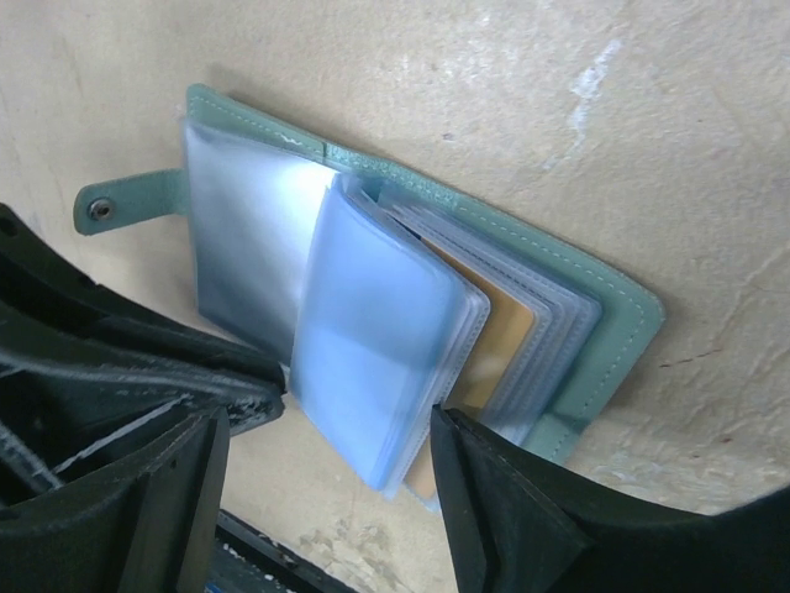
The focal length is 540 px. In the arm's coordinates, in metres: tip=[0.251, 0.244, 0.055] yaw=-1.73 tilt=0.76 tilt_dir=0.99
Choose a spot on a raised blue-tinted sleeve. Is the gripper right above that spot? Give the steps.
Raised blue-tinted sleeve: pixel (378, 357)
Where the gripper would land: (378, 395)
Gap right in the picture ≈ -0.001 m
Gap up in the picture ≈ 0.013 m
Picture right, in the arm's axes = (cos(yaw), sin(yaw)) = (cos(-1.73), sin(-1.73)) = (-0.159, -0.987)
Picture up, in the arm's axes = (-sin(yaw), cos(yaw)) = (0.987, -0.159)
Move = gap right * picture right + gap up * picture up = -0.001 * (-0.159, -0.987) + 0.013 * (0.987, -0.159) = (0.013, -0.001) m
New position = tip + move = (0.251, 0.244) + (0.013, -0.001) = (0.264, 0.243) m
Length of the move = sqrt(0.013^2 + (-0.001)^2) = 0.013 m
Lined up (within 0.02 m)? 0.013 < 0.02, so yes
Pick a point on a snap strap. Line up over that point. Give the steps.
Snap strap: pixel (108, 206)
Where the gripper would land: (378, 395)
Gap right in the picture ≈ -0.116 m
Gap up in the picture ≈ 0.040 m
Picture right, in the arm's axes = (cos(yaw), sin(yaw)) = (cos(-1.73), sin(-1.73)) = (-0.159, -0.987)
Picture up, in the arm's axes = (-sin(yaw), cos(yaw)) = (0.987, -0.159)
Move = gap right * picture right + gap up * picture up = -0.116 * (-0.159, -0.987) + 0.040 * (0.987, -0.159) = (0.058, 0.108) m
New position = tip + move = (0.251, 0.244) + (0.058, 0.108) = (0.309, 0.352) m
Length of the move = sqrt(0.058^2 + 0.108^2) = 0.123 m
Lined up before the move (within 0.02 m)? 0.123 >= 0.02, so no
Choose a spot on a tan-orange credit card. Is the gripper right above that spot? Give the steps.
Tan-orange credit card: pixel (499, 340)
Where the gripper would land: (378, 395)
Gap right in the picture ≈ 0.033 m
Gap up in the picture ≈ 0.030 m
Picture right, in the arm's axes = (cos(yaw), sin(yaw)) = (cos(-1.73), sin(-1.73)) = (-0.159, -0.987)
Picture up, in the arm's axes = (-sin(yaw), cos(yaw)) = (0.987, -0.159)
Move = gap right * picture right + gap up * picture up = 0.033 * (-0.159, -0.987) + 0.030 * (0.987, -0.159) = (0.024, -0.037) m
New position = tip + move = (0.251, 0.244) + (0.024, -0.037) = (0.275, 0.207) m
Length of the move = sqrt(0.024^2 + (-0.037)^2) = 0.044 m
Lined up (within 0.02 m)? 0.044 >= 0.02, so no
